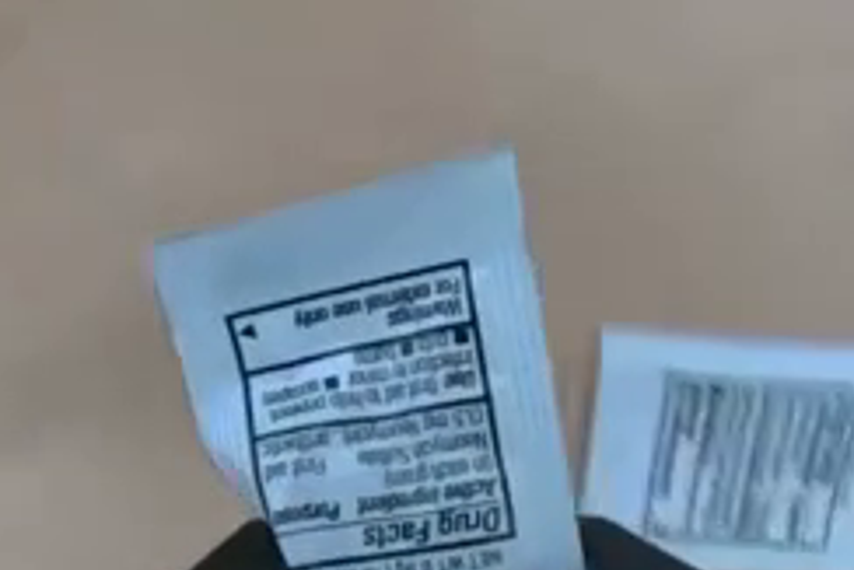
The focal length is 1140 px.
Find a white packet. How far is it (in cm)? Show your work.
Location: (348, 302)
Opposite edges: (261, 513), (558, 429)
Size in pixels = sqrt((558 - 261)^2 + (513 - 429)^2) = 309 px
Physical size: about 2.7 cm
Depth = focal length * physical size / size in pixels = 1140 * 2.7 / 309 = 10.0 cm
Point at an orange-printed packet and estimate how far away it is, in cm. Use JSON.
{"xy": [799, 459], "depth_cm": 14.3}
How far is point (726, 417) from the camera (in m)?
0.141
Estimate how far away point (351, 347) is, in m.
0.097
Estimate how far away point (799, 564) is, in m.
0.147
